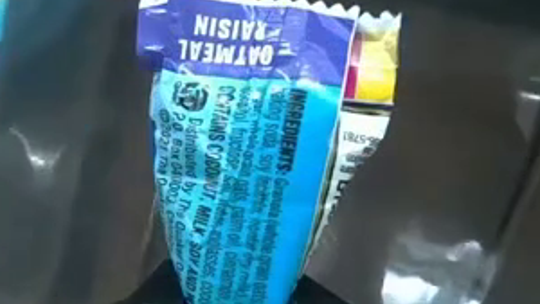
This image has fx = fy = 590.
1. Where along the depth axis is the point at x=513, y=137, counting from the camera? I need it in centimeters.
About 19.7 cm from the camera.
2. Where along the depth axis is the slim blue bar at pixel x=240, y=211, counting from the camera? I need it in centimeters.
About 8.3 cm from the camera.
3. Where along the depth axis is the point at x=94, y=54, counting from the camera? I need it in centimeters.
About 23.8 cm from the camera.
4. Where along the depth axis is the point at x=78, y=267, counting from the camera? I need it in centimeters.
About 24.9 cm from the camera.
5. Where along the depth axis is the point at x=278, y=211, counting from the camera? I need it in centimeters.
About 8.3 cm from the camera.
